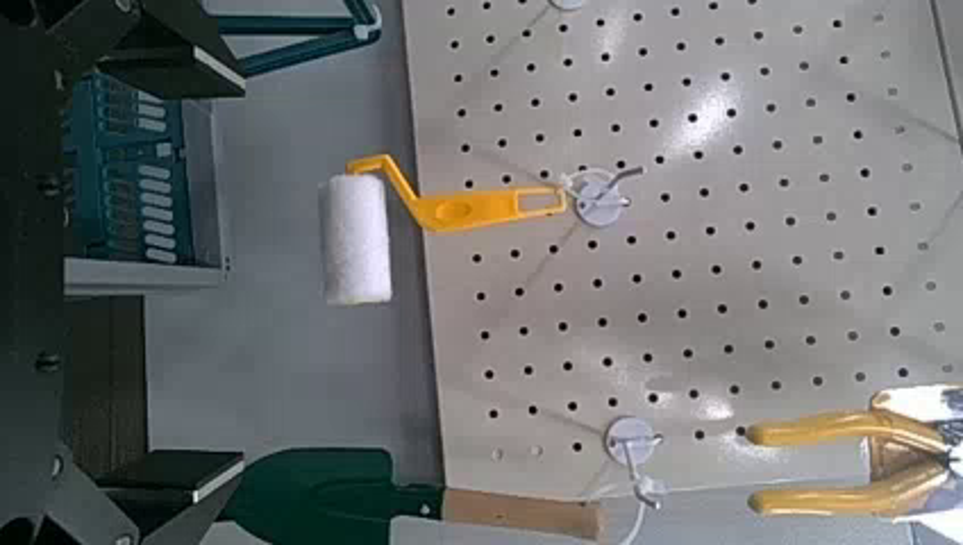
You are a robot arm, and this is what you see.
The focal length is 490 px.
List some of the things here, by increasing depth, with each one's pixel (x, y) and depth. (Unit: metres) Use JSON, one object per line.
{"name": "teal plastic crate", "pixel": [126, 178], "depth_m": 0.320}
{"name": "white hook", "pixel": [630, 441], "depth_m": 0.351}
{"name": "white pegboard", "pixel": [786, 244], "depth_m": 0.355}

